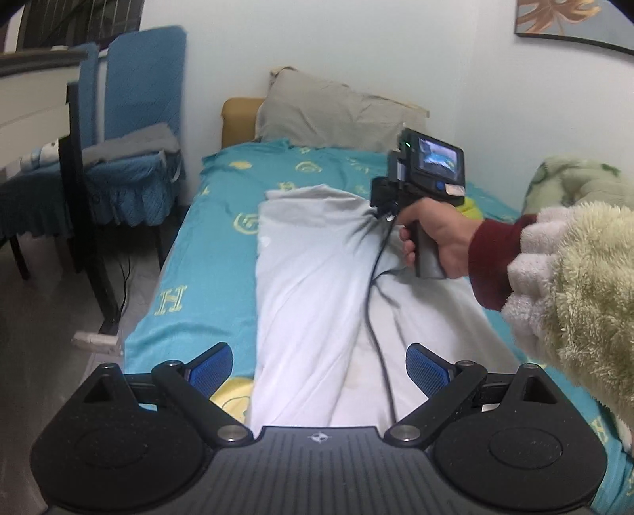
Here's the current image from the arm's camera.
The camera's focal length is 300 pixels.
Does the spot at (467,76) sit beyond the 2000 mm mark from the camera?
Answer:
no
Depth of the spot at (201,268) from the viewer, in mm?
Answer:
386 mm
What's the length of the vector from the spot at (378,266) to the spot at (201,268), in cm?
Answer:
24.5 cm
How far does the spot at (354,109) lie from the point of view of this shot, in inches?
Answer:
40.3 in
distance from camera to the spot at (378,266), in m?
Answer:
0.411 m
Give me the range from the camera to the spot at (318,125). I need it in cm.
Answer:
101.5 cm
